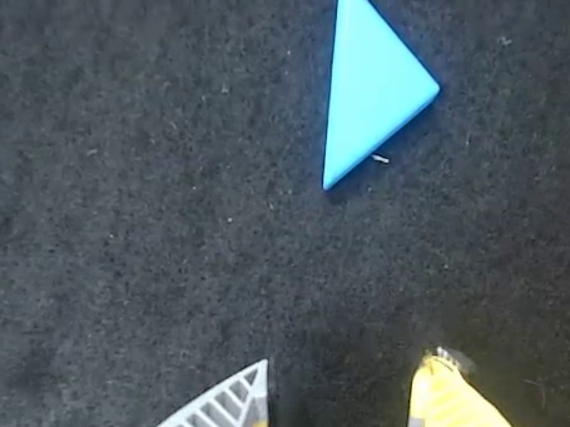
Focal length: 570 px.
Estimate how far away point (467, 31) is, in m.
0.139
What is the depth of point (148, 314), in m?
0.142
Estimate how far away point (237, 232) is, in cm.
14.1
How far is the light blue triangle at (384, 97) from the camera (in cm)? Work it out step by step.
True size ~ 2.4 cm
Edges: (329, 93), (432, 102)
Size in the image = sqrt((432 - 329)**2 + (102 - 93)**2) = 103 px
Depth = focal length * true size / size in the image = 570 * 2.4 / 103 = 13.3 cm
